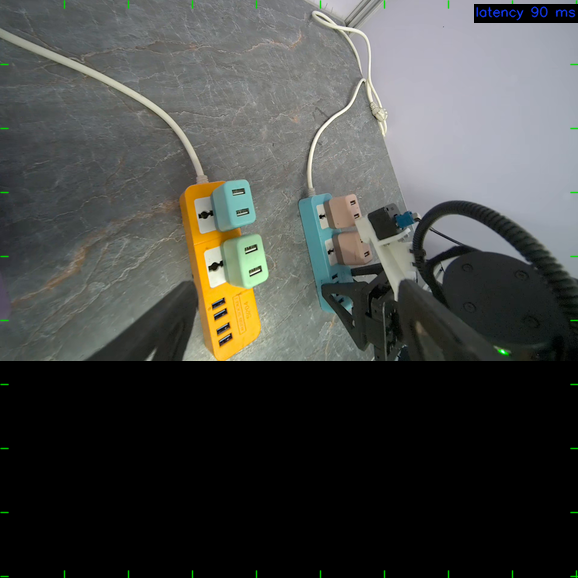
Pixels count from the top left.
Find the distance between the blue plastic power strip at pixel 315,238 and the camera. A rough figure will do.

30 cm

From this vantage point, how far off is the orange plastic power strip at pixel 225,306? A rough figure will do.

20 cm

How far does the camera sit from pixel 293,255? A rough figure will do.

30 cm

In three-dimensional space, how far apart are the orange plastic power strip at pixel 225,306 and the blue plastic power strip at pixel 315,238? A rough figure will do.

15 cm

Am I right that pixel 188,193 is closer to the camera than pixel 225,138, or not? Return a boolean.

true

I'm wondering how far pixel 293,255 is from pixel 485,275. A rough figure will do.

21 cm

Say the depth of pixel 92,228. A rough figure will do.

18 cm

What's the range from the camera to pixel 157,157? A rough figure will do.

23 cm

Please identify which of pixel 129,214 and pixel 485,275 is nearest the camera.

pixel 485,275

